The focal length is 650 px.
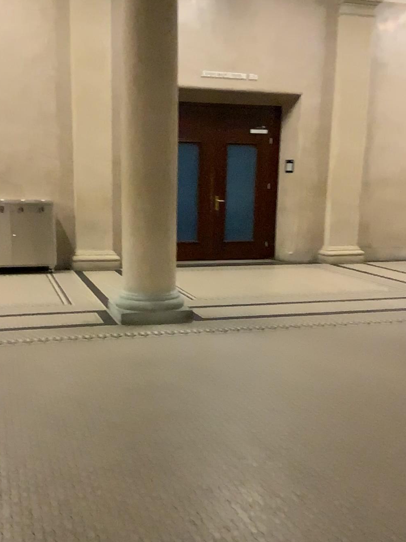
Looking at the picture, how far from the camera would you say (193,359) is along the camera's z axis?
194 inches

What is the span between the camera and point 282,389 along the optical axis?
4.29 metres

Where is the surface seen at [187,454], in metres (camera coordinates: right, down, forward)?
(-0.08, 0.92, 3.23)

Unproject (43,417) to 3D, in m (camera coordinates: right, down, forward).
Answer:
(-0.91, 0.84, 3.66)

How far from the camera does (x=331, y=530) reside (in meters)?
2.55

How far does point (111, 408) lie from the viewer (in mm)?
3843

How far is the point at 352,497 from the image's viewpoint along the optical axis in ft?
9.33

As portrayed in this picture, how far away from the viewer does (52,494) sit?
2.78 meters

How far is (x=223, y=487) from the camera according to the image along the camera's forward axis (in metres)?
2.90

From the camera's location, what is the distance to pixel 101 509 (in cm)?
267

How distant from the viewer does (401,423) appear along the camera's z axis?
373 cm
